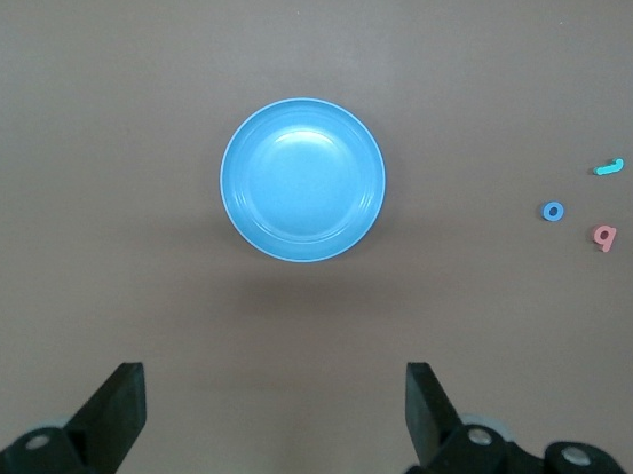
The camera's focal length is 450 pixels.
Before grasping the blue plate at pixel (302, 173), what lateral and vertical alignment move is needed in inches?
I'd say 0.3 in right and 2.6 in up.
In the direction the gripper is pointing, how far off is the blue plate at pixel (302, 173) in inches?
Estimated 15.4 in.
